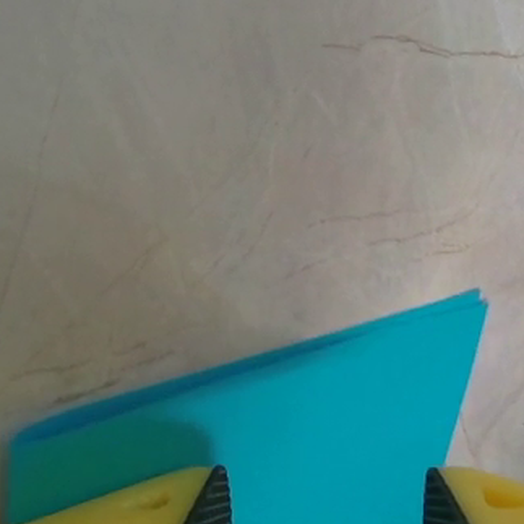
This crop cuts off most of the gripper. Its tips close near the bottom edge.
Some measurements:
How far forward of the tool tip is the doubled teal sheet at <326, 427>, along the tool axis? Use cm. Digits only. 2.0
